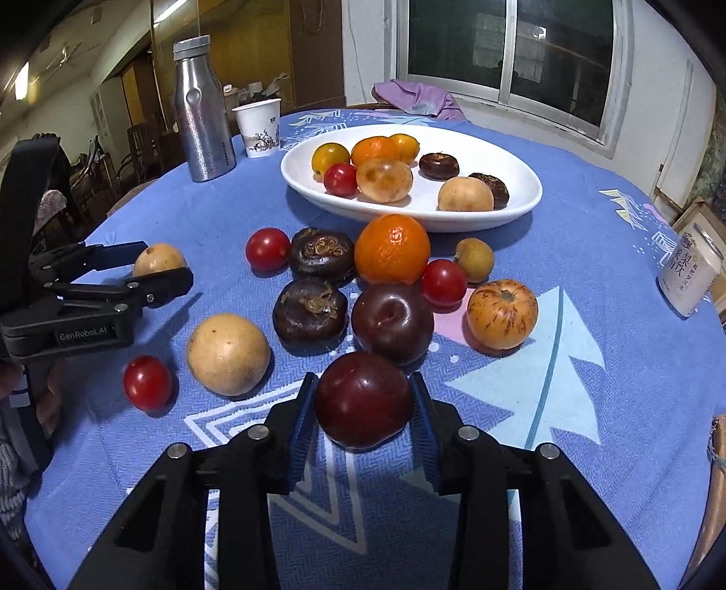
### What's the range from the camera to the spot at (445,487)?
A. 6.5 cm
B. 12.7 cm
A.

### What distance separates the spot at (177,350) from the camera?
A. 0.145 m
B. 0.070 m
A.

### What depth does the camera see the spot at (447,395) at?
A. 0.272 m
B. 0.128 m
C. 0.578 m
B.

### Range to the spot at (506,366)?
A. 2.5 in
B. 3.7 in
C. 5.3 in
C.

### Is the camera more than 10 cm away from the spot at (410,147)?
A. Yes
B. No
A.

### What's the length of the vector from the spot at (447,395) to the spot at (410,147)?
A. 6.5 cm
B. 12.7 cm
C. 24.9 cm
C.

